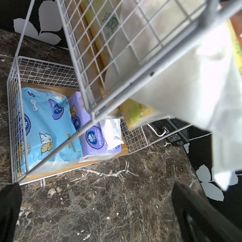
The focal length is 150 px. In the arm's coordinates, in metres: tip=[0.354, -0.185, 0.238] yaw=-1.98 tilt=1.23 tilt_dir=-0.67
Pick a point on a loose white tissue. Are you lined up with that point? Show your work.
Loose white tissue: at (226, 105)
Going straight down, the gripper lands at: (16, 217)
Offset right in the image ≈ 0.006 m
Offset up in the image ≈ 0.018 m
Image right, in the arm's axes = (cos(yaw), sin(yaw)) = (cos(-1.98), sin(-1.98)) = (-0.398, -0.917)
Image up, in the arm's axes = (-sin(yaw), cos(yaw)) = (0.917, -0.398)
Move = offset right × image right + offset up × image up = 0.006 × (-0.398, -0.917) + 0.018 × (0.917, -0.398) = (0.014, -0.013) m
New position = tip + move = (0.354, -0.185) + (0.014, -0.013) = (0.368, -0.198) m
Length of the move = √(0.014² + (-0.013)²) = 0.019 m
Lined up (within 0.02 m)? 0.019 < 0.02, so yes
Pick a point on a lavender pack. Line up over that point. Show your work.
Lavender pack: at (91, 136)
Going straight down, the gripper lands at: (16, 217)
Offset right in the image ≈ 0.080 m
Offset up in the image ≈ 0.122 m
Image right, in the arm's axes = (cos(yaw), sin(yaw)) = (cos(-1.98), sin(-1.98)) = (-0.398, -0.917)
Image up, in the arm's axes = (-sin(yaw), cos(yaw)) = (0.917, -0.398)
Move = offset right × image right + offset up × image up = 0.080 × (-0.398, -0.917) + 0.122 × (0.917, -0.398) = (0.080, -0.122) m
New position = tip + move = (0.354, -0.185) + (0.080, -0.122) = (0.434, -0.307) m
Length of the move = √(0.080² + (-0.122)²) = 0.146 m
Lined up before the move (within 0.02 m)? 0.146 ≥ 0.02, so no
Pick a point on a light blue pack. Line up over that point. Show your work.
Light blue pack: at (47, 124)
Going straight down, the gripper lands at: (16, 217)
Offset right in the image ≈ -0.004 m
Offset up in the image ≈ 0.123 m
Image right, in the arm's axes = (cos(yaw), sin(yaw)) = (cos(-1.98), sin(-1.98)) = (-0.398, -0.917)
Image up, in the arm's axes = (-sin(yaw), cos(yaw)) = (0.917, -0.398)
Move = offset right × image right + offset up × image up = -0.004 × (-0.398, -0.917) + 0.123 × (0.917, -0.398) = (0.114, -0.045) m
New position = tip + move = (0.354, -0.185) + (0.114, -0.045) = (0.468, -0.230) m
Length of the move = √(0.114² + (-0.045)²) = 0.123 m
Lined up before the move (within 0.02 m)? 0.123 ≥ 0.02, so no
